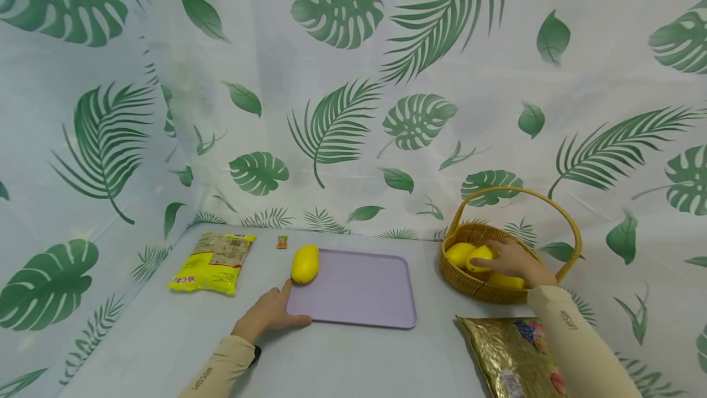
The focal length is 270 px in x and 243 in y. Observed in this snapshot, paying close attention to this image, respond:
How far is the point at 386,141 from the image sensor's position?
23.01 inches

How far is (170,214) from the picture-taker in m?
0.67

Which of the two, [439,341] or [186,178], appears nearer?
[439,341]

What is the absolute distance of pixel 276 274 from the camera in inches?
26.95

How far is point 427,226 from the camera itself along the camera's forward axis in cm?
78.9

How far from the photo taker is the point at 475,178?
0.66 metres

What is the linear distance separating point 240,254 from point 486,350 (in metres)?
0.59

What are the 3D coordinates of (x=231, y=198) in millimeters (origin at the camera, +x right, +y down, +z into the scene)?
(-301, -2, 725)

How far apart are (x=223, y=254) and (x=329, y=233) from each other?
11.89 inches

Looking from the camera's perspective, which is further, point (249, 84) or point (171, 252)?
point (171, 252)

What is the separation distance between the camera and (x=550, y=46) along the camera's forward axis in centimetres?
44.3

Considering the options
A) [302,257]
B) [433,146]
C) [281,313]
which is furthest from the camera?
[302,257]

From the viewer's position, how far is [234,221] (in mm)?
795

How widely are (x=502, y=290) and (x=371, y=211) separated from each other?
0.37m

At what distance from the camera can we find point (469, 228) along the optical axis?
80.1 centimetres

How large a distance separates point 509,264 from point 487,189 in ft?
0.63

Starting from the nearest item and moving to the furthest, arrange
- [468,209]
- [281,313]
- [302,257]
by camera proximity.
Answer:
[281,313] < [302,257] < [468,209]

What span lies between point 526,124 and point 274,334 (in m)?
0.69

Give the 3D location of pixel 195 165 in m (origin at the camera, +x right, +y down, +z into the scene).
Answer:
(-0.368, -0.095, 0.666)

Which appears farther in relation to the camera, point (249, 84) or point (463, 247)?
point (463, 247)

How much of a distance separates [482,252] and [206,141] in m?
0.71

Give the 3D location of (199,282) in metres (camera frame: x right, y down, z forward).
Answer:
(-0.327, 0.211, 0.607)

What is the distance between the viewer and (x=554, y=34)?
43.1 cm
